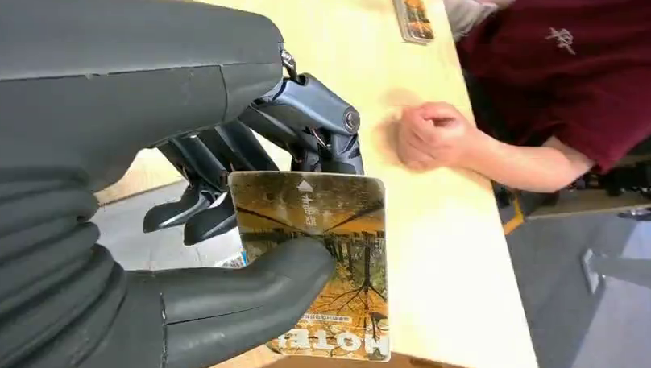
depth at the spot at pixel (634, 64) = 0.456 metres
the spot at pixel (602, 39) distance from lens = 0.484 metres
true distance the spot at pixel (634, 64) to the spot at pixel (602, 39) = 0.058 metres
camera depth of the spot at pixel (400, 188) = 0.415 metres
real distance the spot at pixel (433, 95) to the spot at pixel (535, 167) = 0.173 metres
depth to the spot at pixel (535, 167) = 0.466 metres
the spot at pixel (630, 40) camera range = 0.464 metres
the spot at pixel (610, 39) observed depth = 0.478 metres
